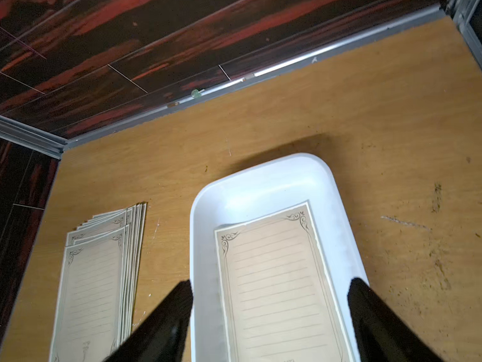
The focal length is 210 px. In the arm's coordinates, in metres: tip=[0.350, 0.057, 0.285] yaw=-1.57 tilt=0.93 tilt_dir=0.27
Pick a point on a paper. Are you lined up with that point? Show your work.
Paper: pixel (283, 317)
Going straight down, the gripper lands at: (324, 277)
Offset right in the image: about -0.069 m
Offset up in the image: about -0.054 m
Image right, in the arm's axes = (cos(yaw), sin(yaw)) = (cos(-1.57), sin(-1.57)) = (0.001, -1.000)
Image up, in the arm's axes = (-sin(yaw), cos(yaw)) = (1.000, 0.001)
Move = offset right * image right + offset up * image up = -0.069 * (0.001, -1.000) + (-0.054) * (1.000, 0.001) = (-0.054, 0.069) m
Goal = tip + move = (0.350, 0.057) + (-0.054, 0.069) = (0.296, 0.126) m
Distance to move = sqrt((-0.054)^2 + 0.069^2) = 0.088 m
Lined up (within 0.02 m)? 0.088 >= 0.02, so no
